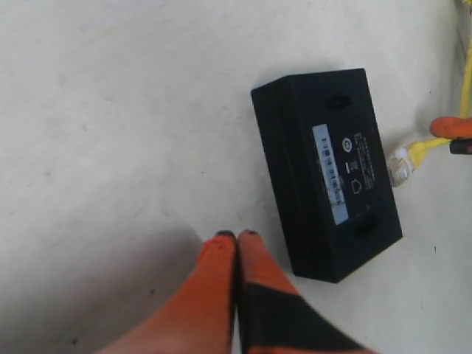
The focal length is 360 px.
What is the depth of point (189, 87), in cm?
13.4
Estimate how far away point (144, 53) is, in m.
0.125
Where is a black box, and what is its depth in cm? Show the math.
Location: (325, 158)
Edges: (306, 75), (352, 271)
Apparent size = √((352 − 306)² + (271 − 75)²) = 201 px
Real size ≈ 7.9 cm
Distance from the camera = focal length × real size / apparent size = 360 × 7.9 / 201 = 14.1 cm
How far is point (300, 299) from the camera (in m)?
0.079
